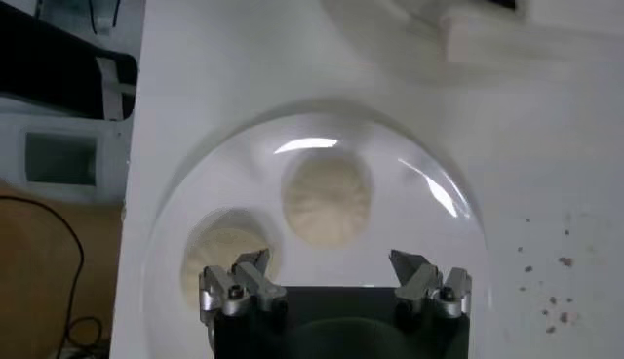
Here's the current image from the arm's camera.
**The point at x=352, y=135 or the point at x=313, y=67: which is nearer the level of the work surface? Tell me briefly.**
It's the point at x=313, y=67.

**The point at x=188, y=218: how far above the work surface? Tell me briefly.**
It's 2.0 centimetres up.

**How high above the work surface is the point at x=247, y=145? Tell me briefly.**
Its height is 2.6 centimetres.

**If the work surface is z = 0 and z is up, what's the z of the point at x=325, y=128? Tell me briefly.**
It's 2.6 centimetres up.

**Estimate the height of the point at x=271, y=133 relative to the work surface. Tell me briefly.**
It's 2.7 centimetres up.

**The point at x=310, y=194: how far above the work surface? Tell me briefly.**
It's 3.8 centimetres up.

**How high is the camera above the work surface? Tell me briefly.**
It's 31.8 centimetres up.

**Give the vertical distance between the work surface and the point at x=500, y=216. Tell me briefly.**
Its height is 0.0 centimetres.

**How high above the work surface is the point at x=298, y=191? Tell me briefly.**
Its height is 3.7 centimetres.

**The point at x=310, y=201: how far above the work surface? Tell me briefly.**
It's 4.1 centimetres up.

